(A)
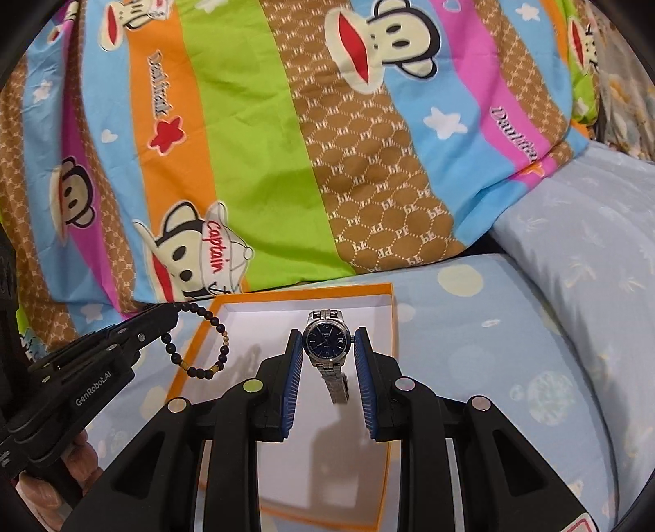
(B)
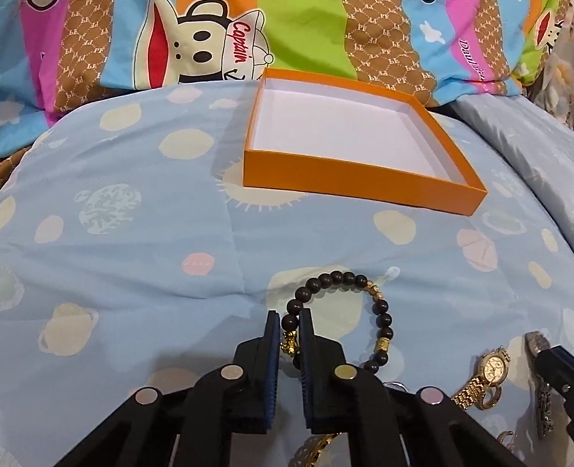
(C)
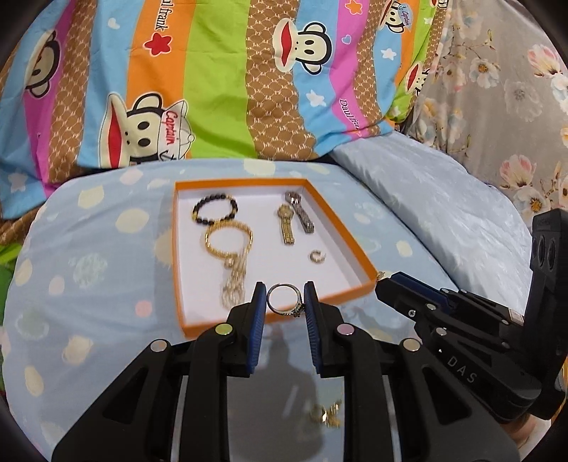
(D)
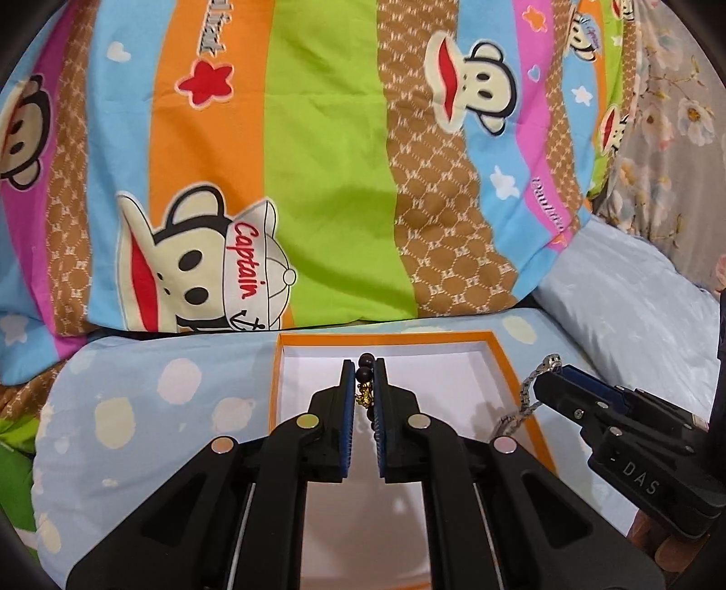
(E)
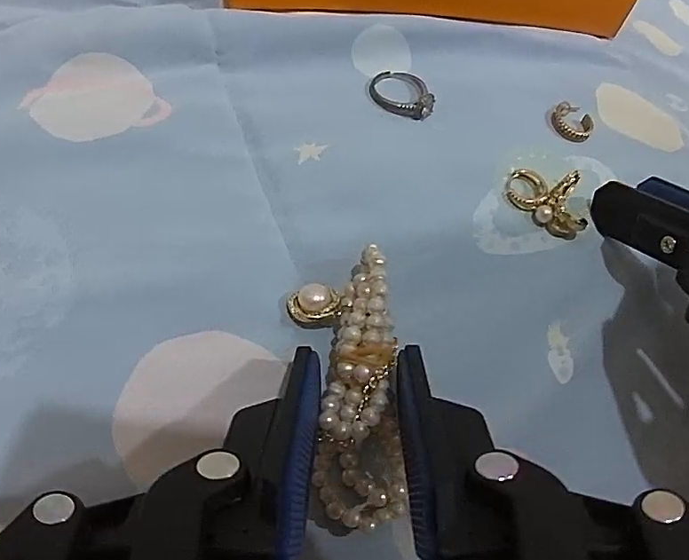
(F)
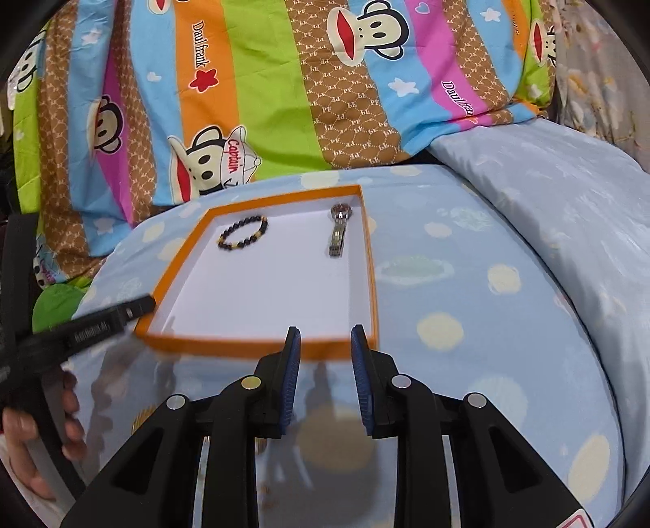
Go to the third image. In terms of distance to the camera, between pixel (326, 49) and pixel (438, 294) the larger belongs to pixel (326, 49).
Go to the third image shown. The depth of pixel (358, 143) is 55.3 cm.
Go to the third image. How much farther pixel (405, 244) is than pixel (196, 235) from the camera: 8.2 cm.
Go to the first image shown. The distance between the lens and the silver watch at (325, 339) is 11.7 cm.
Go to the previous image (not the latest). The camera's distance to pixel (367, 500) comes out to 11.8 cm.
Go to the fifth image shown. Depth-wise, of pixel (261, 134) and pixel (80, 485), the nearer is pixel (80, 485).
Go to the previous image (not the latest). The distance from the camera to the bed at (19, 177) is 13.9 cm.
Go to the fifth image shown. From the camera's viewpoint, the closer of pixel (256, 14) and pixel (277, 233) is pixel (277, 233).
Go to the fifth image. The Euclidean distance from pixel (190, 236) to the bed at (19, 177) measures 5.7 cm.
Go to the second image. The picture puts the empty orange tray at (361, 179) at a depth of 19.5 cm.
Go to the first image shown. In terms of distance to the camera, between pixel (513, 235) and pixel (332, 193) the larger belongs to pixel (332, 193).
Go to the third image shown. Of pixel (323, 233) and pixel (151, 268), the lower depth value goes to pixel (151, 268).
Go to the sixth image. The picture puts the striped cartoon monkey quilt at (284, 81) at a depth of 40.3 cm.
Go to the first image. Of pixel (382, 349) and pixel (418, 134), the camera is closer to pixel (382, 349).
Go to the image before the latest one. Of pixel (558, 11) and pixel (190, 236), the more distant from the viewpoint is pixel (558, 11).
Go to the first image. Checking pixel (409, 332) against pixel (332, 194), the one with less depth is pixel (409, 332).
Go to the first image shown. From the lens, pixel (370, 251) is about 29.8 cm away.
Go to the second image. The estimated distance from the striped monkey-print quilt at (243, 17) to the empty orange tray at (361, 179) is 35.0 cm.
